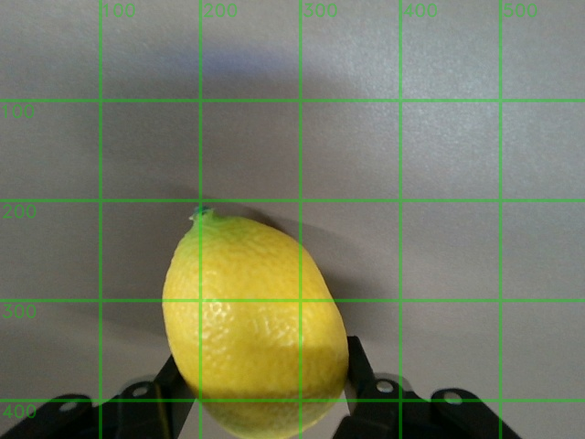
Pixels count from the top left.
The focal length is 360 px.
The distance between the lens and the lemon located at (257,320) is 106 mm.
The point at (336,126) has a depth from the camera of 137 mm.
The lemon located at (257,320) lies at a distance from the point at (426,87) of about 103 mm.
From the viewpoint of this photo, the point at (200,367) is 109 mm away.
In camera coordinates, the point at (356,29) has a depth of 126 mm.
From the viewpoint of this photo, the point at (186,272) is 115 mm away.
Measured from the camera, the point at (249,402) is 109 mm away.
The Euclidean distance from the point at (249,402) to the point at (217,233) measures 55 mm.
